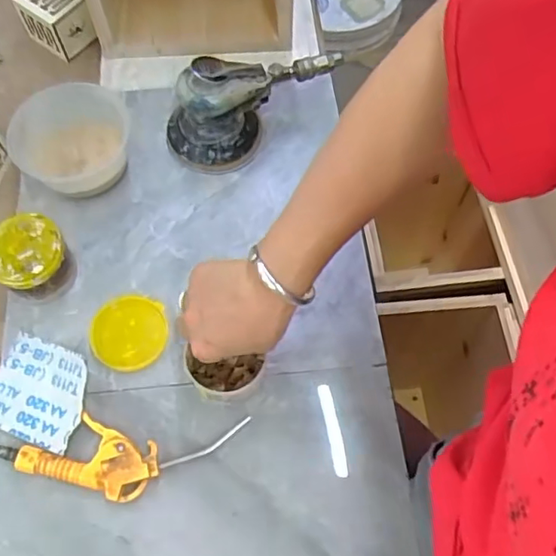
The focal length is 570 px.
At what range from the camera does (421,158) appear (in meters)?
0.379

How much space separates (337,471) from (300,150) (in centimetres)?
37.0

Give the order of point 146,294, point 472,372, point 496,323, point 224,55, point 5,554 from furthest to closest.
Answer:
point 472,372, point 496,323, point 224,55, point 146,294, point 5,554

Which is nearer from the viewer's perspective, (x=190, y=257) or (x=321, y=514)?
(x=321, y=514)

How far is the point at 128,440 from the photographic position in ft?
1.779

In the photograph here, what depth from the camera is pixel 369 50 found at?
48.23 inches

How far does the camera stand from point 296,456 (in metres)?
0.551

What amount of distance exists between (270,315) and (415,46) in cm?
21.7

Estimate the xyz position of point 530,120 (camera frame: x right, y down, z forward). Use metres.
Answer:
(0.114, -0.071, 0.260)

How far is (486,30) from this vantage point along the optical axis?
0.268 meters

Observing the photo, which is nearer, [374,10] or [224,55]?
[224,55]

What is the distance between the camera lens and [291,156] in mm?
691

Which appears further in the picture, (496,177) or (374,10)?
(374,10)

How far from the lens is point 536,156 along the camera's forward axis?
0.870 ft

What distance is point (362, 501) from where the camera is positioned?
0.535m

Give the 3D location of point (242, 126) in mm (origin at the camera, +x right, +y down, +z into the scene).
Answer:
(-42, -182, 682)

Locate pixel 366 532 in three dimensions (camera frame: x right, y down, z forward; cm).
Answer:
(8.0, 23.1, 52.4)

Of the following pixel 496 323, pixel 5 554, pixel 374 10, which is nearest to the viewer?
pixel 5 554

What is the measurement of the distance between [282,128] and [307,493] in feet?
1.386

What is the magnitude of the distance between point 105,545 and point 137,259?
29.0cm

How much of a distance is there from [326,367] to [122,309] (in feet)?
0.731

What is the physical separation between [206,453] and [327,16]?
1.002 m

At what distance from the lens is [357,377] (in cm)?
58.6
